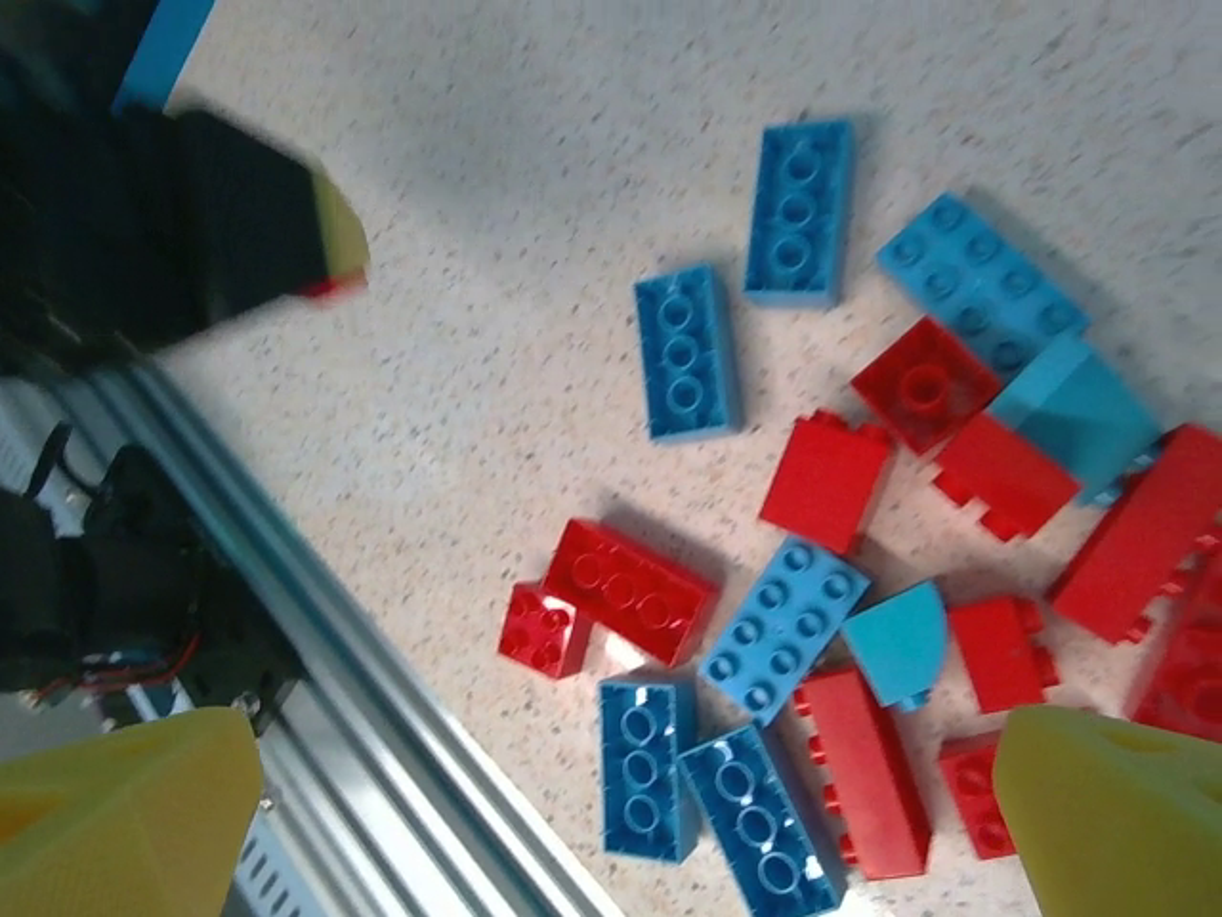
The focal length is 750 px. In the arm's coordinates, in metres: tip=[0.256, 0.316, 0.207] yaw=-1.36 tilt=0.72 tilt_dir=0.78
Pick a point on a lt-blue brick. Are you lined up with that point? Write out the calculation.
Lt-blue brick: pixel (783, 854)
Spot straight below the gripper: (843, 632)
Error right in the image ≈ -0.024 m
Error up in the image ≈ -0.076 m
Image right, in the arm's axes = (cos(yaw), sin(yaw)) = (cos(-1.36), sin(-1.36)) = (0.209, -0.978)
Image up, in the arm's axes = (-sin(yaw), cos(yaw)) = (0.978, 0.209)
Move = error right × image right + error up × image up = -0.024 × (0.209, -0.978) + (-0.076) × (0.978, 0.209) = (-0.079, 0.008) m
Goal = tip + move = (0.256, 0.316) + (-0.079, 0.008) = (0.177, 0.324) m
Distance to move = √((-0.079)² + 0.008²) = 0.079 m
Lined up (within 0.02 m)? 0.079 ≥ 0.02, so no
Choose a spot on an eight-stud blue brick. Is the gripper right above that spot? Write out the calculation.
Eight-stud blue brick: pixel (694, 402)
Spot straight below the gripper: (843, 632)
Error right in the image ≈ -0.055 m
Error up in the image ≈ 0.084 m
Image right, in the arm's axes = (cos(yaw), sin(yaw)) = (cos(-1.36), sin(-1.36)) = (0.209, -0.978)
Image up, in the arm's axes = (-sin(yaw), cos(yaw)) = (0.978, 0.209)
Move = error right × image right + error up × image up = -0.055 × (0.209, -0.978) + 0.084 × (0.978, 0.209) = (0.071, 0.071) m
Goal = tip + move = (0.256, 0.316) + (0.071, 0.071) = (0.327, 0.387) m
Distance to move = √(0.071² + 0.071²) = 0.100 m
Lined up (within 0.02 m)? 0.100 ≥ 0.02, so no
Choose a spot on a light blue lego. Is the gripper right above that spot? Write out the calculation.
Light blue lego: pixel (804, 186)
Spot straight below the gripper: (843, 632)
Error right in the image ≈ -0.007 m
Error up in the image ≈ 0.156 m
Image right, in the arm's axes = (cos(yaw), sin(yaw)) = (cos(-1.36), sin(-1.36)) = (0.209, -0.978)
Image up, in the arm's axes = (-sin(yaw), cos(yaw)) = (0.978, 0.209)
Move = error right × image right + error up × image up = -0.007 × (0.209, -0.978) + 0.156 × (0.978, 0.209) = (0.151, 0.039) m
Goal = tip + move = (0.256, 0.316) + (0.151, 0.039) = (0.407, 0.355) m
Distance to move = √(0.151² + 0.039²) = 0.156 m
Lined up (within 0.02 m)? 0.156 ≥ 0.02, so no
